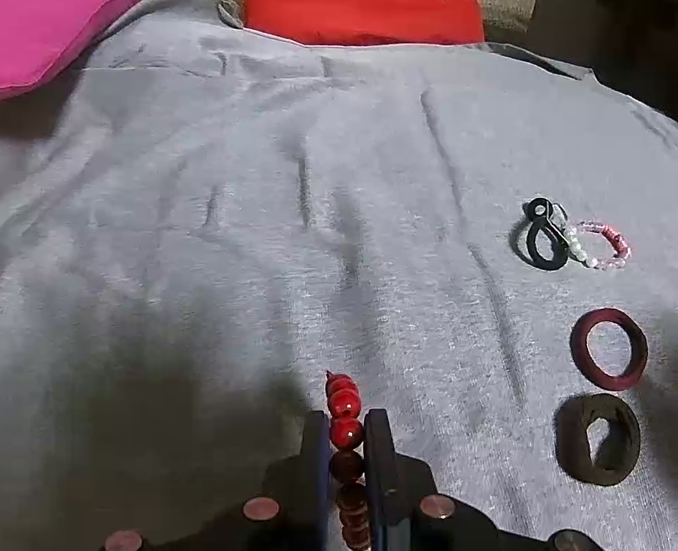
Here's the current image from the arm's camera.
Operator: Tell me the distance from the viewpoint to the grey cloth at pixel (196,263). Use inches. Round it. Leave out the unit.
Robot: 10
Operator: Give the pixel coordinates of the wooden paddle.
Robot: can't see any wooden paddle
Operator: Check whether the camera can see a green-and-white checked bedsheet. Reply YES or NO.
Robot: NO
